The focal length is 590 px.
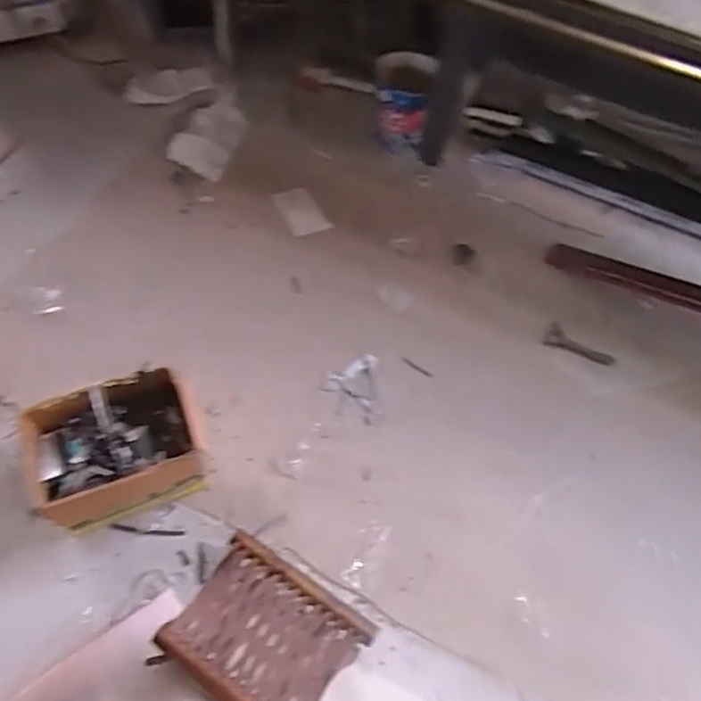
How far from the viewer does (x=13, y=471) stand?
1.405 m

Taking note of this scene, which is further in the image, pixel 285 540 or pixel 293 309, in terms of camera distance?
pixel 293 309

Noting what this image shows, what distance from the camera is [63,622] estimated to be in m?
1.258

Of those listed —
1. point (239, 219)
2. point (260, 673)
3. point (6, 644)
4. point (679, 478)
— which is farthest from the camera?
point (239, 219)

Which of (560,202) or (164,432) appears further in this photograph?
(560,202)

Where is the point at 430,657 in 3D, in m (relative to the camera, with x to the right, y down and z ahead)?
(0.177, 0.683, 1.321)

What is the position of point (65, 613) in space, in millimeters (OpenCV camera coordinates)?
(-609, 561, 1270)

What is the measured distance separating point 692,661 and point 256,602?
0.993 m

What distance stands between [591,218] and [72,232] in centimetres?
174.0

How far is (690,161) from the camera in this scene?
7.279ft

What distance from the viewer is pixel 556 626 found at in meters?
1.364

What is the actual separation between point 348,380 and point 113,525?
68.4 cm

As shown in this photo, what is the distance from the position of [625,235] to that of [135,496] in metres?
1.696

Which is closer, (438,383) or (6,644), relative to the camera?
(6,644)

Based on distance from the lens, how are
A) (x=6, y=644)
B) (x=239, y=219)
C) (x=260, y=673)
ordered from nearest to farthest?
1. (x=260, y=673)
2. (x=6, y=644)
3. (x=239, y=219)

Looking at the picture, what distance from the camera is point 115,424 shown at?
51.48 inches

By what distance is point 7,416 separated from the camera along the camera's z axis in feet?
4.923

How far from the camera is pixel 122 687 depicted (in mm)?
1193

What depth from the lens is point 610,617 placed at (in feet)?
4.499

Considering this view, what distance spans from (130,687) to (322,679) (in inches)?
17.39

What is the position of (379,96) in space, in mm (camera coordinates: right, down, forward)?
(101, -883, 2069)

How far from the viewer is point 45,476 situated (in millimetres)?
1265

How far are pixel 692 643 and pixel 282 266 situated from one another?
57.44 inches
